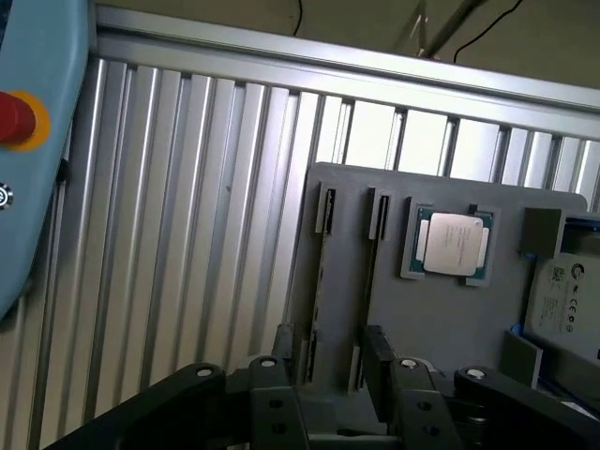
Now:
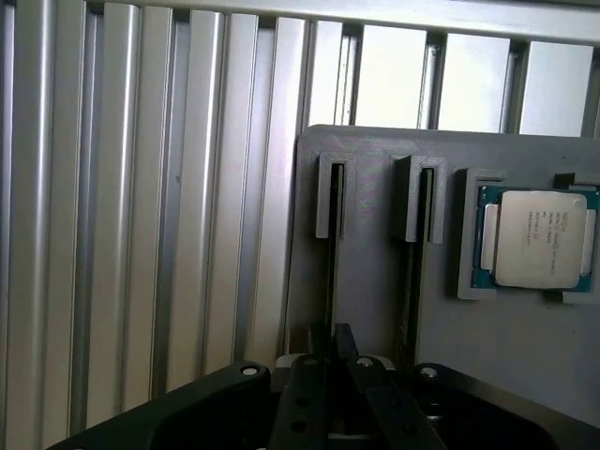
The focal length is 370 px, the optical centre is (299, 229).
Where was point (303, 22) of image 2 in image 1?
[317, 95]
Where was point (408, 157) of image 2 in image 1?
[374, 188]
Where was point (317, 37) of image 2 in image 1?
[325, 106]
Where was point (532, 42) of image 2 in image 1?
[461, 119]
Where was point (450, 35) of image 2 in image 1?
[410, 110]
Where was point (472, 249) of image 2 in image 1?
[411, 247]
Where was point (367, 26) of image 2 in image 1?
[357, 101]
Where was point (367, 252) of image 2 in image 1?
[347, 245]
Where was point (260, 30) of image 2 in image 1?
[289, 97]
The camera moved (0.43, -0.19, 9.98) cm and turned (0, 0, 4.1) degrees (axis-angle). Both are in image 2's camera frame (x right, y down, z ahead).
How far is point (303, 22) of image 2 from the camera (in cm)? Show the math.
In image 1: (317, 95)
Lens distortion: small
Without the rotation = (317, 95) rotated by (0, 0, -4.1) degrees = (307, 94)
Disparity in y = 94 - 22 = 72 px
Pixels from centre = 94 - 229 = -135 px
Depth = (focal length * move down - pixels from centre * move ahead) / disparity = (370 * (-0.19) - (-135) * 9.98) / 72 = (-70.3 - (-1347.3)) / 72 = 1277 / 72 = 17.7 cm
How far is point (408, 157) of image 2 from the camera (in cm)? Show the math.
In image 1: (374, 188)
Lens distortion: small
Without the rotation = (374, 188) rotated by (0, 0, -4.1) degrees = (371, 183)
Disparity in x = 371 - 408 = -37 px
Pixels from centre = 371 - 299 = 72 px
Depth = (focal length * move right - pixels from centre * move ahead) / disparity = (370 * 0.43 - 72 * 9.98) / (-37) = (159.1 - 718.56) / (-37) = -559.46 / (-37) = 15.1 cm
